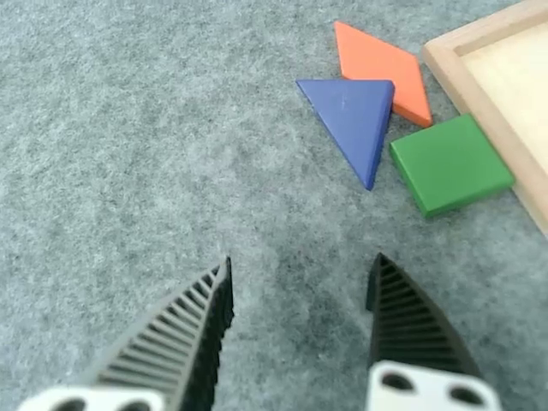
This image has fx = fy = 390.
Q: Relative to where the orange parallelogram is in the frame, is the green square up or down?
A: down
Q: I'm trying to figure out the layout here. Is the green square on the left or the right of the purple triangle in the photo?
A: right
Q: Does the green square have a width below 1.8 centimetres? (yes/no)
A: no
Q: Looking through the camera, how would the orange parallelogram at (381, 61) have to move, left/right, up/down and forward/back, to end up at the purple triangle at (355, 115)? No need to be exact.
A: left: 1 centimetre, down: 3 centimetres, back: 1 centimetre
